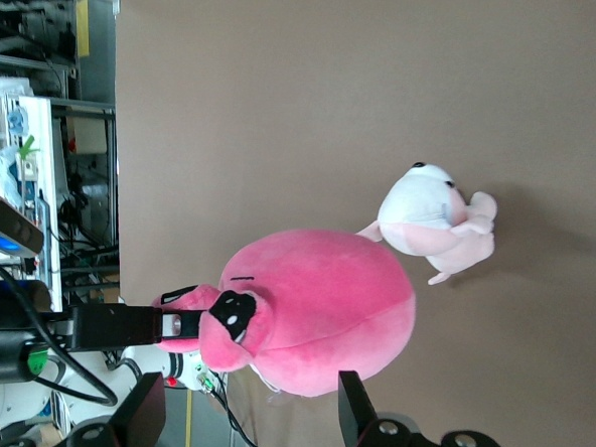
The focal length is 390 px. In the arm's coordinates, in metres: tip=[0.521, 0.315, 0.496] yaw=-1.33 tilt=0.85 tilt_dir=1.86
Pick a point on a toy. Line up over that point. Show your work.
Toy: at (324, 307)
Spot straight below the gripper: (556, 247)
Offset right in the picture ≈ -0.038 m
Offset up in the picture ≈ 0.005 m, after correcting for the viewing angle (in raw pixels, the point is below the landing spot)
Picture right, in the arm's axes = (cos(yaw), sin(yaw)) = (cos(-1.33), sin(-1.33)) = (0.238, -0.971)
Picture up, in the arm's axes = (-sin(yaw), cos(yaw)) = (0.971, 0.238)
Move = offset right × picture right + offset up × picture up = -0.038 × (0.238, -0.971) + 0.005 × (0.971, 0.238) = (-0.004, 0.038) m
Goal = tip + move = (0.521, 0.315) + (-0.004, 0.038) = (0.517, 0.353) m
Length of the move = √((-0.004)² + 0.038²) = 0.038 m
Lined up already (within 0.02 m)? 0.038 ≥ 0.02, so no
